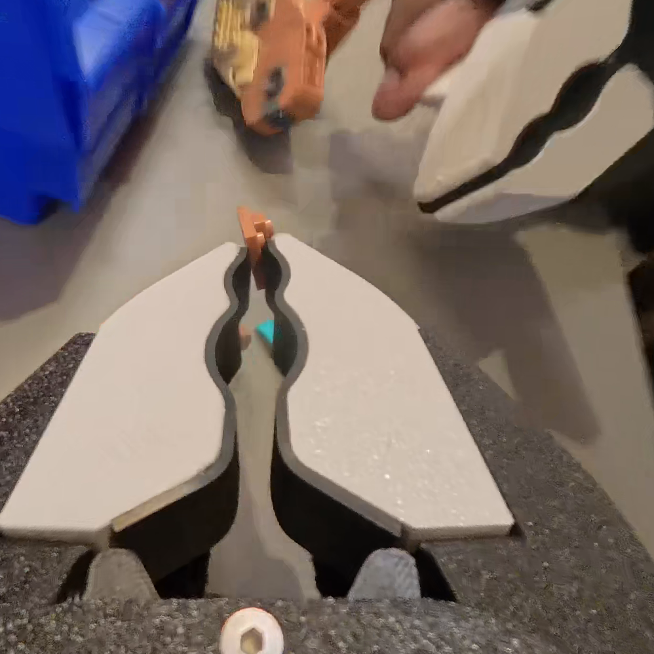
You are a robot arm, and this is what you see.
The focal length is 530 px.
How far is the spot at pixel (496, 312) from where the picture was taken (centimeters)? Answer: 28.4 cm
How far is the spot at pixel (439, 286) from where the picture was taken (centimeters)? Answer: 27.5 cm
How far is the spot at pixel (370, 16) from where the picture was taken (centimeters)? Answer: 40.1 cm
How far is the spot at pixel (365, 575) from where the picture was taken (centimeters)? Answer: 6.2 cm
How far is the spot at pixel (153, 440) from where the picture was taken (centimeters)? Answer: 7.4 cm
How far is the spot at pixel (588, 440) from where the picture was taken (centimeters)? Answer: 26.6 cm
what is distance of the spot at pixel (259, 582) to the camera
Answer in centimeters. Answer: 16.8 cm
